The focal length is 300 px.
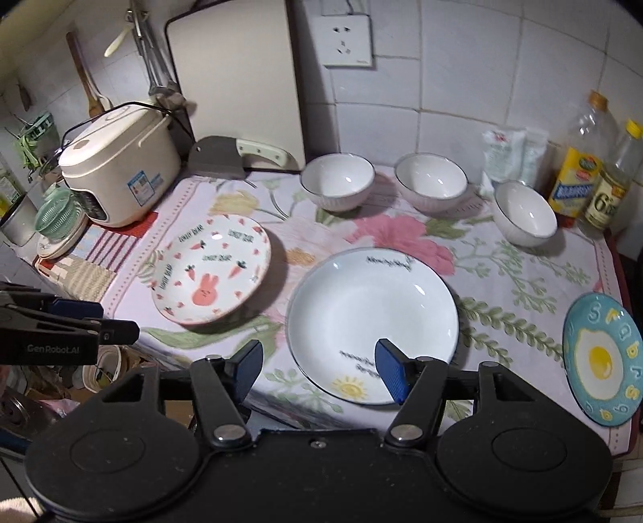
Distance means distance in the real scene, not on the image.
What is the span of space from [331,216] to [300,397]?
0.286m

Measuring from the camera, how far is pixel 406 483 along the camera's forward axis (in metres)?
0.043

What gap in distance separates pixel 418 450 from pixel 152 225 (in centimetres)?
62.9

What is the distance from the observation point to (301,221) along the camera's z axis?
1.586 ft

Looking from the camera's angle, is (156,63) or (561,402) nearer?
(561,402)

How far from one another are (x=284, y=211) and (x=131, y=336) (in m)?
0.359

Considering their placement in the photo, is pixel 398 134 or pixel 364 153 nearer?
pixel 398 134

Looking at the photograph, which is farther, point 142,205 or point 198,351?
point 142,205

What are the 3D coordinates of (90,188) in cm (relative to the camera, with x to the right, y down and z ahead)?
(-44.3, -17.7, 44.2)

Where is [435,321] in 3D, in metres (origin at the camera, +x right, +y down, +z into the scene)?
(0.139, 0.050, 0.330)

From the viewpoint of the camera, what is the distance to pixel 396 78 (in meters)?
0.392

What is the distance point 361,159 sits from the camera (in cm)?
46.8

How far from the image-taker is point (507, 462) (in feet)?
0.136

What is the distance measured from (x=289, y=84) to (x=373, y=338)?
41.8 centimetres

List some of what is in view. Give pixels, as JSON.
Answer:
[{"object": "blue egg plate", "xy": [601, 358]}]

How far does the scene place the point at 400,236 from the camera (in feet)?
1.439

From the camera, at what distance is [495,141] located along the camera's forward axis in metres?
0.378

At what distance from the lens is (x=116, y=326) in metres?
0.176
